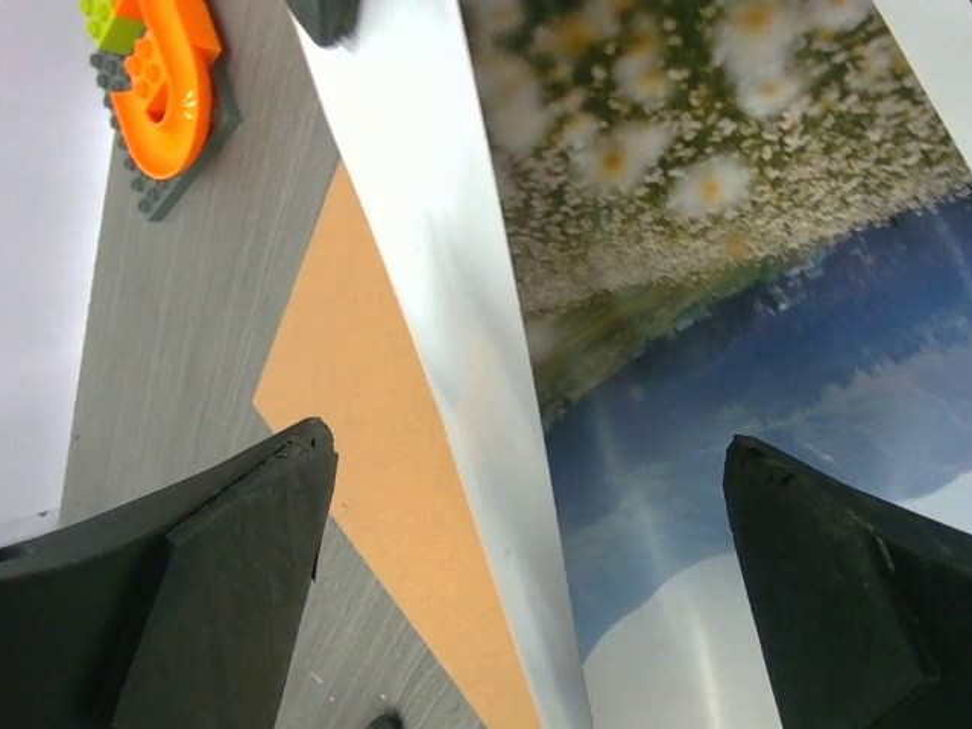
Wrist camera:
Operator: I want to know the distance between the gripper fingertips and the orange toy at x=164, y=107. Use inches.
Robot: 14.6 in.
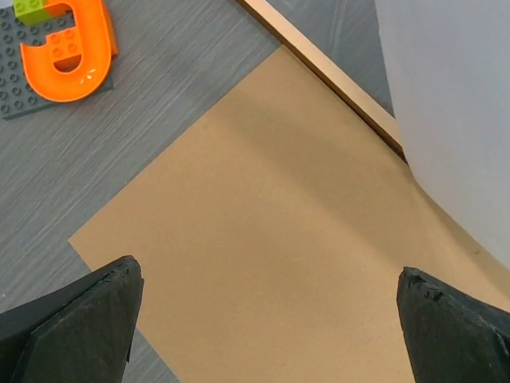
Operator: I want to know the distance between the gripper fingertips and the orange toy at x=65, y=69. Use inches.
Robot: 16.4 in.
